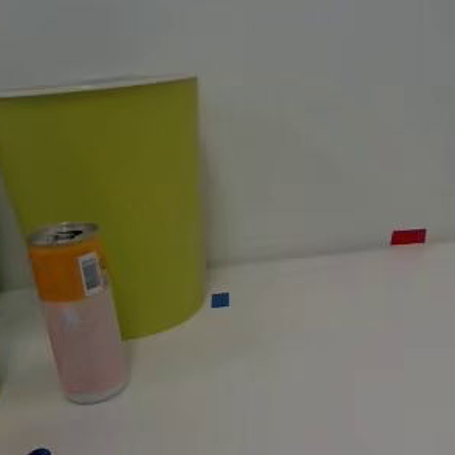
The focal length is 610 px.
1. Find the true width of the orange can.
Roughly 5.0 centimeters
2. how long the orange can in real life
Roughly 13.9 centimeters
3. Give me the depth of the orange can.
Roughly 44.1 centimeters
